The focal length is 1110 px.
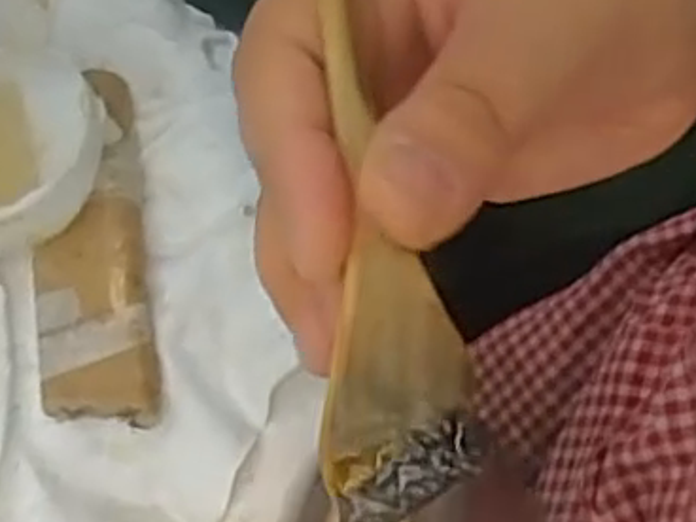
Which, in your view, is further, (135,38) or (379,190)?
(135,38)

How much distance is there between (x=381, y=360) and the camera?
0.611ft

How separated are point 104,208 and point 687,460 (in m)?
0.24

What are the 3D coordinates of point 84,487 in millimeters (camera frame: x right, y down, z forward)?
(-97, 83, 422)

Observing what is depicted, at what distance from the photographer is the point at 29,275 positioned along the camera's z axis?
0.43 m

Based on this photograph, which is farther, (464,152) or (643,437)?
(643,437)

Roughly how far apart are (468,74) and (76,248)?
0.26 m

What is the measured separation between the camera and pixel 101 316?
0.42m

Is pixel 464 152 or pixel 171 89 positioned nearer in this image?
pixel 464 152

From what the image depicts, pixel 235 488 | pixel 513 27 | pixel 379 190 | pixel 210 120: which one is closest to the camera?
pixel 379 190

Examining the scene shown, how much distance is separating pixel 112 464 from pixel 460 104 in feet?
0.90

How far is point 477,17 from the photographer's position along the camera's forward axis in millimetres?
204

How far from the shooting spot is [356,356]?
0.19 meters

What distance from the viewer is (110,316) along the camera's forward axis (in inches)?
16.36

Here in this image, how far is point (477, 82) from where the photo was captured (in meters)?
0.20

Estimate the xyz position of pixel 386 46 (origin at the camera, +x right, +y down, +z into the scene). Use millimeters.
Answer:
(8, -42, 215)

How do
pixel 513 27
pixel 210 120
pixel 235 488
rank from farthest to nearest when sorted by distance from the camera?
pixel 210 120, pixel 235 488, pixel 513 27

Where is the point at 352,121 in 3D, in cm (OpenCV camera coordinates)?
(0.1, -2.5, 19.7)

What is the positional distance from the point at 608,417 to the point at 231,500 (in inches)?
6.89

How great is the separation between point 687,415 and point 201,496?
7.04 inches

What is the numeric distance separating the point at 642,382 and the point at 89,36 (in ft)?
0.92

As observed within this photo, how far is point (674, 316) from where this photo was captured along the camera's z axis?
1.578ft

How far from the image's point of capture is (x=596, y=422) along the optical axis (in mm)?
494
